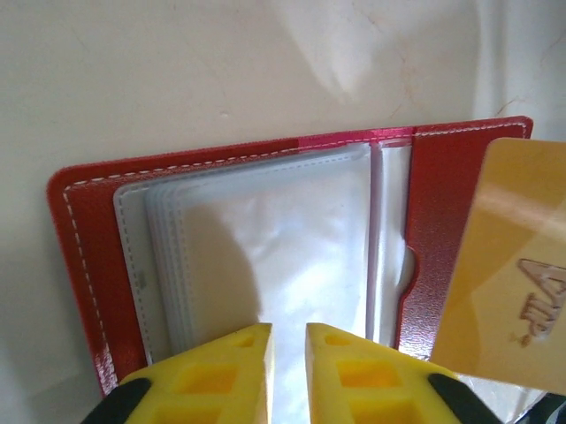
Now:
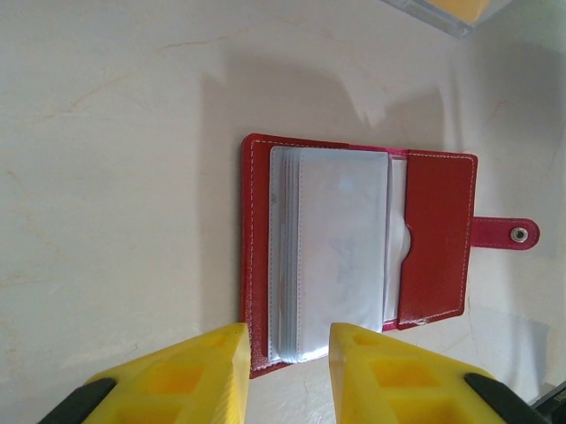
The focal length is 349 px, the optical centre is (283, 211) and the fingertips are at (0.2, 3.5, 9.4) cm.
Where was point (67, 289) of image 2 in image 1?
out of view
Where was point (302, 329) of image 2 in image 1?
out of view
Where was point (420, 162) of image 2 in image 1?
[433, 144]
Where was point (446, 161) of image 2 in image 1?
[478, 135]
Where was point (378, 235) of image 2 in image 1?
[357, 284]
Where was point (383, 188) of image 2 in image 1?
[363, 208]
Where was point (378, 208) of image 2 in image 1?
[353, 243]
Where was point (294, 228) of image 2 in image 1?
[185, 326]
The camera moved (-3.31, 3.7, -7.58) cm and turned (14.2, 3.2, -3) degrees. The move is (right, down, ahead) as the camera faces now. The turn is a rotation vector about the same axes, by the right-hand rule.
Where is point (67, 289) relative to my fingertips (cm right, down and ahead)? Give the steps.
In image 1: out of view, so can't triangulate
Estimated depth ~ 11.3 cm
Right of the camera = (x - centre x) * depth / focal length = (67 - 283) * 11.3 / 349 = -7.0 cm
Down from the camera = (y - centre y) * depth / focal length = (289 - 211) * 11.3 / 349 = 2.5 cm
Offset = (right, down, depth) - fingertips = (-7.0, 2.5, 11.3) - (0.2, 3.5, 9.4) = (-7.2, -1.0, 1.9) cm
Between the fingers? no
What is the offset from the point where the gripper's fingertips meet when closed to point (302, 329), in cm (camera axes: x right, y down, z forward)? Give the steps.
In image 1: out of view, so can't triangulate
Estimated depth ~ 15.2 cm
Right of the camera = (x - centre x) * depth / focal length = (302 - 283) * 15.2 / 349 = 0.8 cm
Down from the camera = (y - centre y) * depth / focal length = (329 - 211) * 15.2 / 349 = 5.1 cm
Offset = (right, down, depth) - fingertips = (0.8, 5.1, 15.2) - (0.2, 3.5, 9.4) = (0.6, 1.6, 5.8) cm
Between the fingers? no
